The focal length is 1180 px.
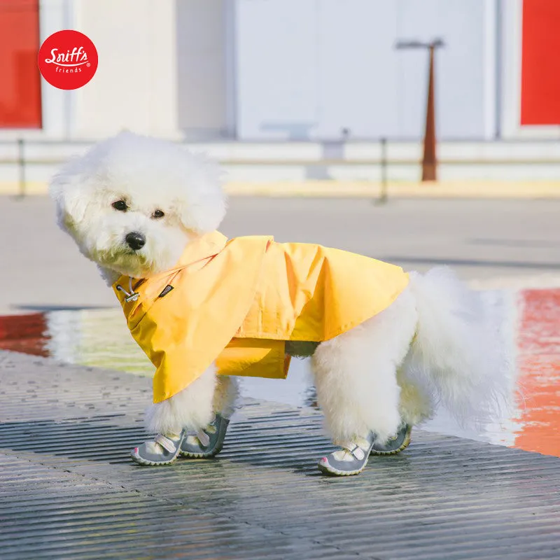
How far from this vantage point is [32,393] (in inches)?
240

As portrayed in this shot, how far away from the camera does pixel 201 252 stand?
4.54 meters

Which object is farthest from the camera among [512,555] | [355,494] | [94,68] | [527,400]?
[94,68]

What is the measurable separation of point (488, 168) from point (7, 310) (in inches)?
557

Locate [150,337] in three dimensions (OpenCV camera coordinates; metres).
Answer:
(-0.49, 0.22, 4.50)

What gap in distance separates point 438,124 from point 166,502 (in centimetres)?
1910

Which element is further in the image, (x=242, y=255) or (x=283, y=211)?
(x=283, y=211)

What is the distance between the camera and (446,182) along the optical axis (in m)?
21.5

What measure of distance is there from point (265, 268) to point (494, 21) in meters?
19.2

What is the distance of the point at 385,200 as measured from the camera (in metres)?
19.5

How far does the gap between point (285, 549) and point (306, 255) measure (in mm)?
1239

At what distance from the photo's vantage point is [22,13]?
2277cm

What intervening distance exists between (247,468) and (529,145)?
18328mm

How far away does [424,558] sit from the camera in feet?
11.8

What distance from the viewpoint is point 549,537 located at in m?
3.76

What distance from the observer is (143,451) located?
4.71m

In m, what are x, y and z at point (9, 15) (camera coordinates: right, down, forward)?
(-5.23, -5.11, 22.84)

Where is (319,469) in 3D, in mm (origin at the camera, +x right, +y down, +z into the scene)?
(153, 735, 4582)

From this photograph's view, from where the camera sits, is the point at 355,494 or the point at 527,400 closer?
the point at 355,494

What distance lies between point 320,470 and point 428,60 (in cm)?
1856

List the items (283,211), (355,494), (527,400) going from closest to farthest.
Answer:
(355,494), (527,400), (283,211)

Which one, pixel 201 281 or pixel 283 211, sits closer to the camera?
pixel 201 281

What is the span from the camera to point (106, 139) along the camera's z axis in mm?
4621
